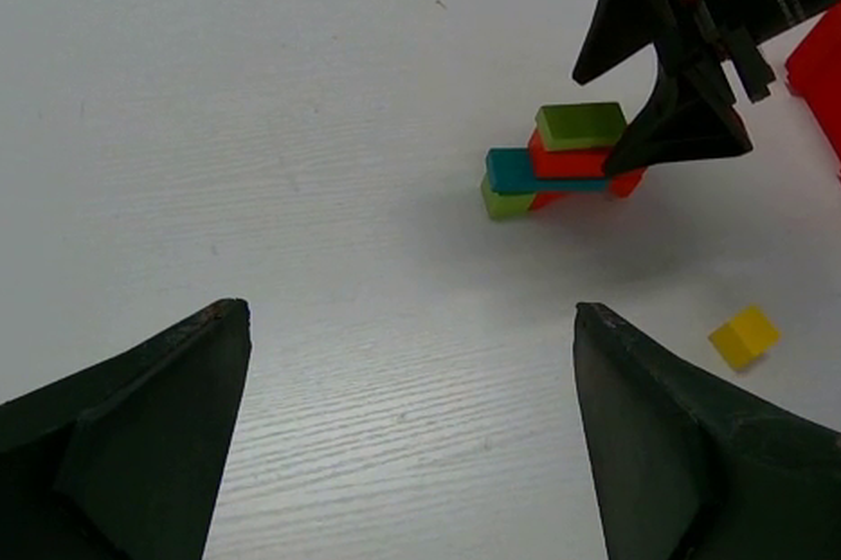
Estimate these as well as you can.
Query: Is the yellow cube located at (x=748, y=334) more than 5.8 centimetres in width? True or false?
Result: false
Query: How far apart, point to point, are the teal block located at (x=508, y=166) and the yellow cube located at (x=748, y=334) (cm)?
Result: 17.2 centimetres
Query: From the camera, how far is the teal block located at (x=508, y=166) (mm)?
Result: 429 millimetres
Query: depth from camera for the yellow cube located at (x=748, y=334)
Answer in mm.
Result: 414 millimetres
